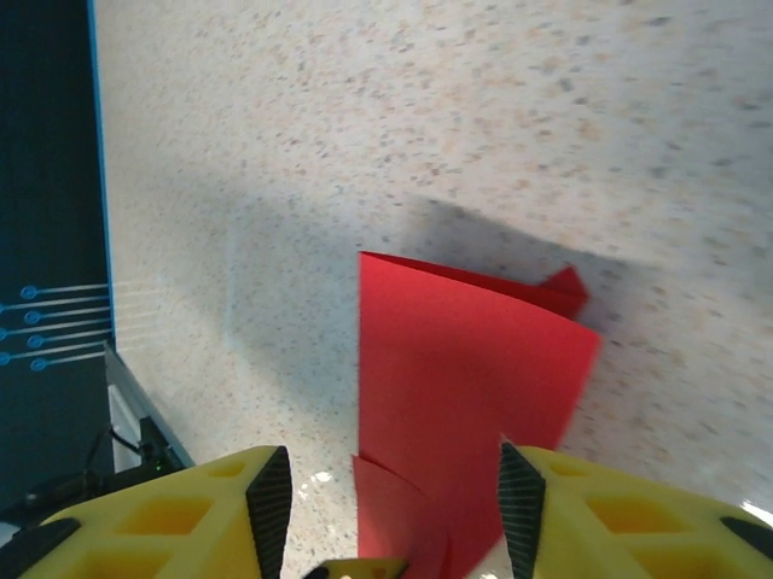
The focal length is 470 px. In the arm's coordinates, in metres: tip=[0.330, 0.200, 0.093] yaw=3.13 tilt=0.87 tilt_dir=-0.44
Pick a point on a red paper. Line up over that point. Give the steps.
Red paper: at (468, 362)
Spot straight below the gripper: (574, 385)
Gap right in the picture ≈ -0.036 m
Gap up in the picture ≈ 0.001 m
Picture right, in the arm's axes = (cos(yaw), sin(yaw)) = (cos(3.13), sin(3.13)) = (-1.000, 0.012)
Picture up, in the arm's axes = (-sin(yaw), cos(yaw)) = (-0.012, -1.000)
Move = gap right × picture right + gap up × picture up = -0.036 × (-1.000, 0.012) + 0.001 × (-0.012, -1.000) = (0.036, -0.001) m
Goal = tip + move = (0.330, 0.200) + (0.036, -0.001) = (0.366, 0.199) m
Distance to move = √(0.036² + (-0.001)²) = 0.036 m
Already lined up (within 0.02 m)? 0.036 ≥ 0.02, so no
